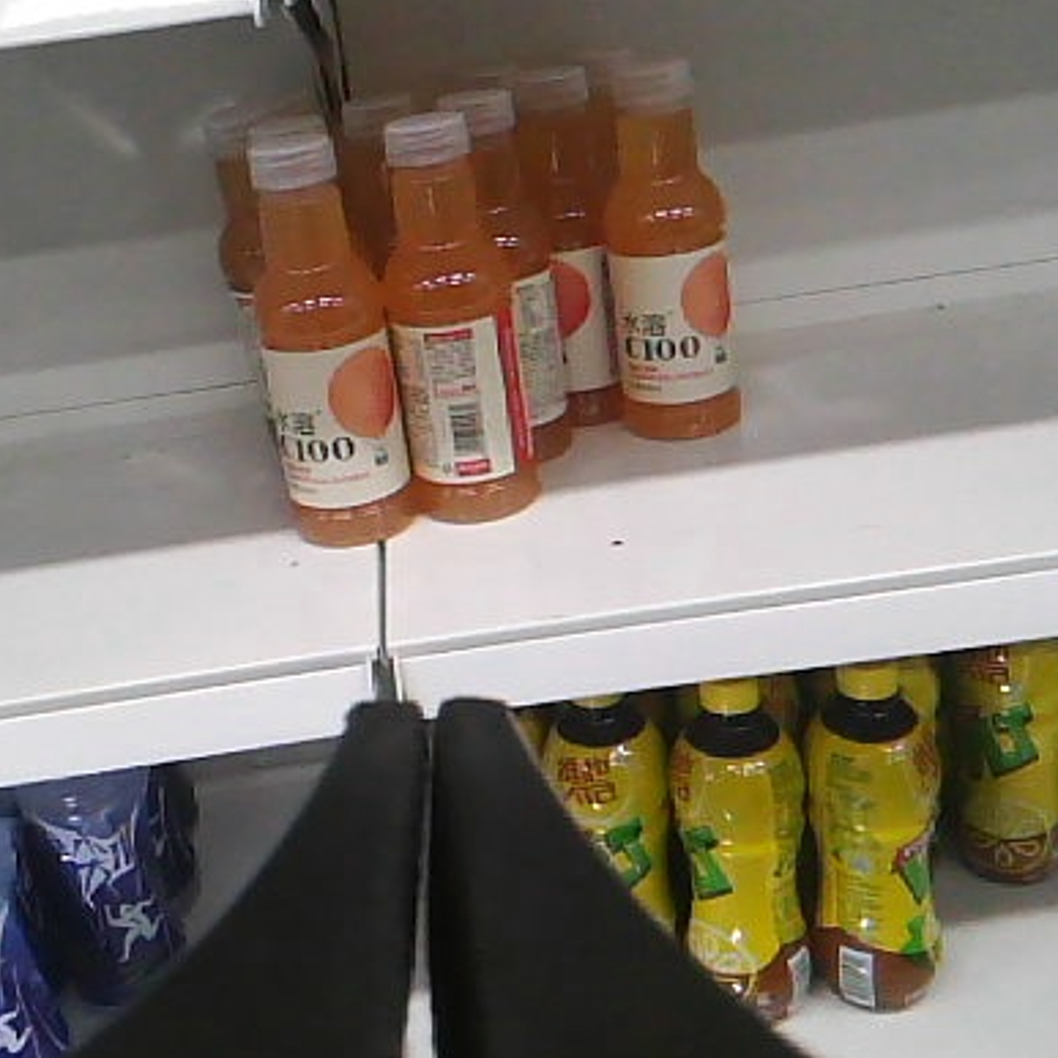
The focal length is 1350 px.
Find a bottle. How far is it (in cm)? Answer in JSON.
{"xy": [446, 282], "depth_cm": 63.5}
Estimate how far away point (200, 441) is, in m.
0.834
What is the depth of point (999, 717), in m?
0.755
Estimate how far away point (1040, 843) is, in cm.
78.2
